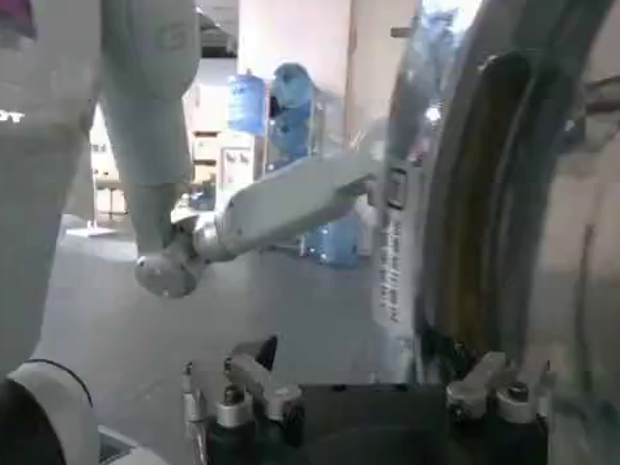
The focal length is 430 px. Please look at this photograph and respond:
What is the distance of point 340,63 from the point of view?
3.317 metres

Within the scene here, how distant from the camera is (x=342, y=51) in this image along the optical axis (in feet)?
10.851

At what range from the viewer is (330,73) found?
334.4 centimetres

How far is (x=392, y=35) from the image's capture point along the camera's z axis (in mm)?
3182

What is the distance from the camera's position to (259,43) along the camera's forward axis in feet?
11.647

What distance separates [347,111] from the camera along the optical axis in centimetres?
332.3

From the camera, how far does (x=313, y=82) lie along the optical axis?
338.6cm

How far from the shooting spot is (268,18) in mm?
3512
